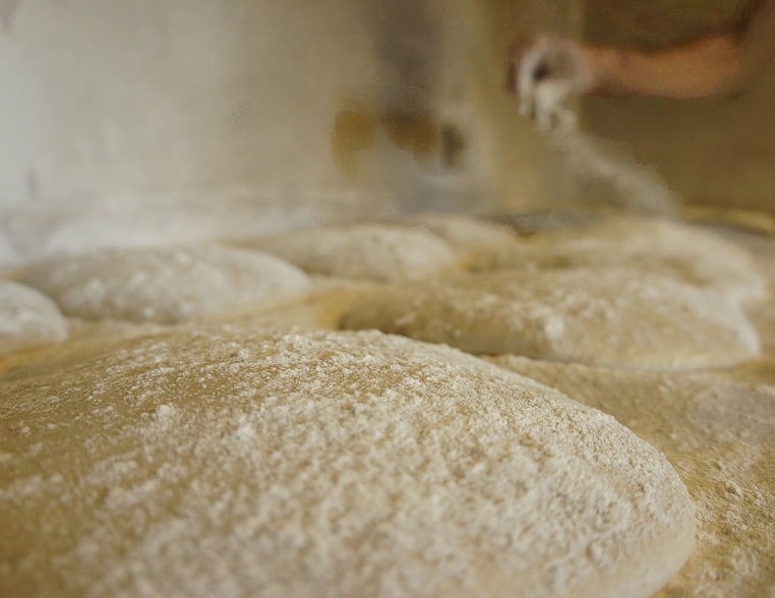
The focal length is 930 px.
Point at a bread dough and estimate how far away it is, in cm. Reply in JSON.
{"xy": [568, 316], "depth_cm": 55.3}
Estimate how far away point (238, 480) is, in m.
0.40
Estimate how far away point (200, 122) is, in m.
0.79
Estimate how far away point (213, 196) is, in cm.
80.4
